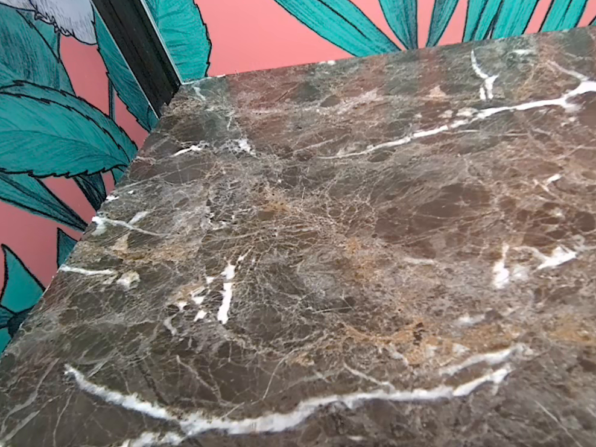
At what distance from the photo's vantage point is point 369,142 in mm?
295

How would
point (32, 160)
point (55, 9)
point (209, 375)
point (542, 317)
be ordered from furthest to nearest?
point (55, 9)
point (32, 160)
point (209, 375)
point (542, 317)

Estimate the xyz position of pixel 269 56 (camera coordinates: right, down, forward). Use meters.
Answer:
(-0.027, -0.161, 0.446)

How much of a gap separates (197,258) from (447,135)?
0.603 ft

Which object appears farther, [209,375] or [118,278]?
[118,278]

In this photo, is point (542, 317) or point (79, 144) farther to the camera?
point (79, 144)

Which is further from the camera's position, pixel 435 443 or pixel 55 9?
pixel 55 9

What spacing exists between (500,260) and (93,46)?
0.409 meters

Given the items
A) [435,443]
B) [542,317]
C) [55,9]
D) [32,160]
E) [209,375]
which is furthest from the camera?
[55,9]

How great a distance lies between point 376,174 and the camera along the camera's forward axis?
0.885 feet

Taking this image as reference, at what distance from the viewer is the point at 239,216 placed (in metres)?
0.279

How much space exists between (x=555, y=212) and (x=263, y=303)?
0.547 feet

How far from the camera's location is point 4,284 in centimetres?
32.4

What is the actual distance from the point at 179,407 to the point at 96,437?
4.1 cm

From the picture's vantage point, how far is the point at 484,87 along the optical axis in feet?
0.990

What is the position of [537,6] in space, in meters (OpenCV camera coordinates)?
(0.215, -0.180, 0.356)

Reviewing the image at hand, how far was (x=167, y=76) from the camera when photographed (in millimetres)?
479

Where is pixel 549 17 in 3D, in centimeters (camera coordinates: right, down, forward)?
(22.9, -17.4, 35.8)

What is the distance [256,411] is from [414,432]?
7.2 cm

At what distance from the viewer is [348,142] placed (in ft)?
0.989

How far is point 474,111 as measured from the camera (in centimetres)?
28.6

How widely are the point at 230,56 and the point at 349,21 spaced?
0.132 m

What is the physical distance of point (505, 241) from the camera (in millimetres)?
206
